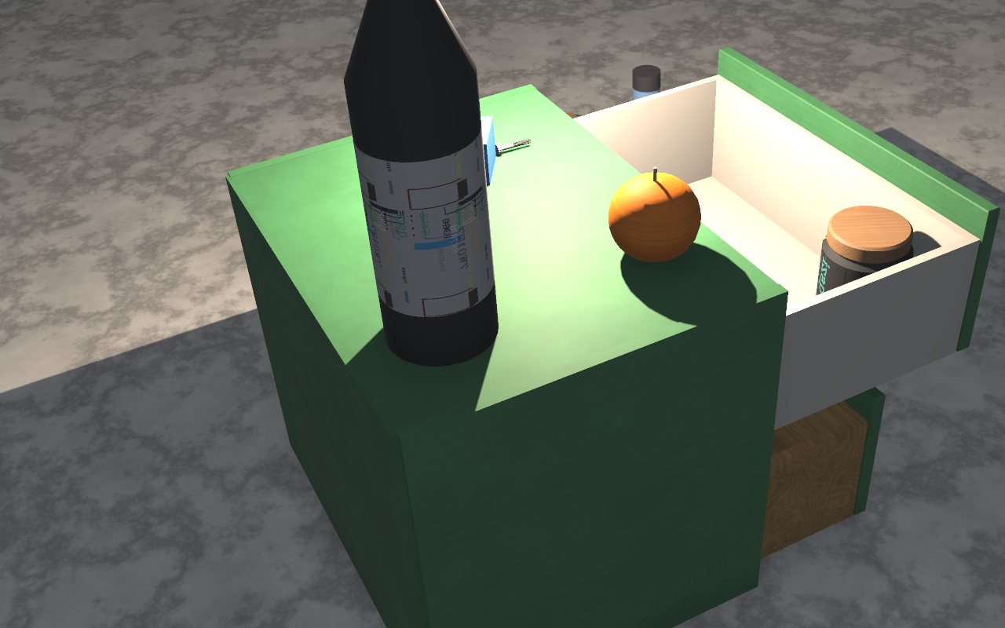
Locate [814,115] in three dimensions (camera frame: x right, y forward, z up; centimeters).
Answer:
(27.2, 101.5, 17.3)

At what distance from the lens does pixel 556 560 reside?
824 millimetres

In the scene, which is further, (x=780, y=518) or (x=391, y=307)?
(x=780, y=518)

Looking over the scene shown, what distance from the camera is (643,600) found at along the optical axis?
90.2 cm

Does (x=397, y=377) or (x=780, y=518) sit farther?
(x=780, y=518)

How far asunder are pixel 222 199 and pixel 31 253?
0.801 feet

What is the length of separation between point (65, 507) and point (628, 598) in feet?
1.799

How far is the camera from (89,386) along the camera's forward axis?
1.236 m

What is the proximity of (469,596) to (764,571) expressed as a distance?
0.303 meters

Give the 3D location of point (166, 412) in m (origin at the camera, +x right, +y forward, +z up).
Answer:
(-0.345, 1.194, -0.101)

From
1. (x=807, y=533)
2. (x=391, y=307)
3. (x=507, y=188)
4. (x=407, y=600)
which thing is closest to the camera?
(x=391, y=307)

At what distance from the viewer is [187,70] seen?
1.853m

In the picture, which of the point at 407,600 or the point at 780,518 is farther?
the point at 780,518

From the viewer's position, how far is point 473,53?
1832mm

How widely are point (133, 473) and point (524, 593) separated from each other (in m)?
0.479

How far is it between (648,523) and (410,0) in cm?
42.5

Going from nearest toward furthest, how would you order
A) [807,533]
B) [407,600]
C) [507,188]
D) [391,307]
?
[391,307] < [407,600] < [507,188] < [807,533]

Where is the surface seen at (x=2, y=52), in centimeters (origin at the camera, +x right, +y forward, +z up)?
(-84.0, 195.6, 43.9)

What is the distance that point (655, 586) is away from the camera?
0.899 m

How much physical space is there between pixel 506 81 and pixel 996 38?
741mm

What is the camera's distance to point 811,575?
97.5 cm

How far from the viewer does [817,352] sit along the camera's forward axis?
2.831ft

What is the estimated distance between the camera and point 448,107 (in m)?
0.642
